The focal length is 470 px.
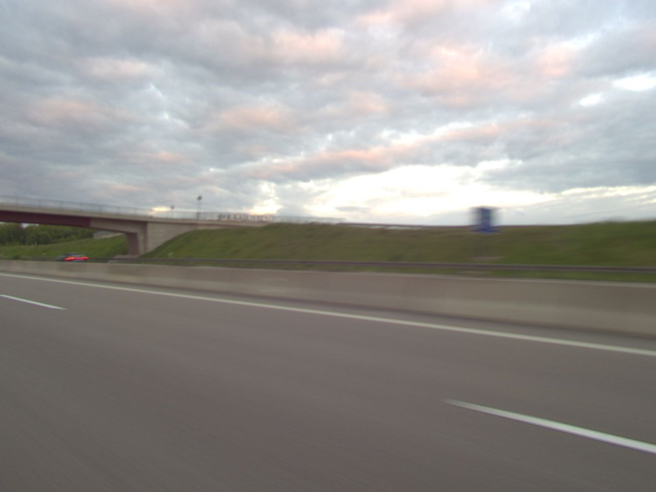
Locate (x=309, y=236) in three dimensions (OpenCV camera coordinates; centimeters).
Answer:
(-194, -100, 5104)

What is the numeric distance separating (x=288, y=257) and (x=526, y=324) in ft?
132

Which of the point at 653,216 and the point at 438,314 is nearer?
the point at 438,314

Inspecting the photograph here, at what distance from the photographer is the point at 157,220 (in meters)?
72.5

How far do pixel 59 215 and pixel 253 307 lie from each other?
6068 cm

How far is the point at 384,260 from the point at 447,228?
37.7 ft

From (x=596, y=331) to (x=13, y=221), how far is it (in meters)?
68.5

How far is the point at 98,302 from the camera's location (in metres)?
14.3

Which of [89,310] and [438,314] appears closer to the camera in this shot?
[438,314]

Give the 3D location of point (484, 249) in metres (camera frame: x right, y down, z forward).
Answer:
(11.60, 0.24, 34.60)

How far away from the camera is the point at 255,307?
12.4 metres

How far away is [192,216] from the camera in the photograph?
73594mm

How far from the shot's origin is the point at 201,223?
71640 mm

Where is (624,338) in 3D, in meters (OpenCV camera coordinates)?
(4.70, 1.42, 7.32)

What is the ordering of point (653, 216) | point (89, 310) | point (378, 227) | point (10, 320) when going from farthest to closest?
point (378, 227)
point (653, 216)
point (89, 310)
point (10, 320)

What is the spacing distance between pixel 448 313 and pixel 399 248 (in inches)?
1198

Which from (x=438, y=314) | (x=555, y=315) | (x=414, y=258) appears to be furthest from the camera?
(x=414, y=258)

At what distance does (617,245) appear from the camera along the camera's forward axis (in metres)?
28.5

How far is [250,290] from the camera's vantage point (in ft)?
48.7

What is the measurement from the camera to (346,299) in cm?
1197

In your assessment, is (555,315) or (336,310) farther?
(336,310)

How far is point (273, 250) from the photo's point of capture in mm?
51917

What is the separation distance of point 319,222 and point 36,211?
3552cm
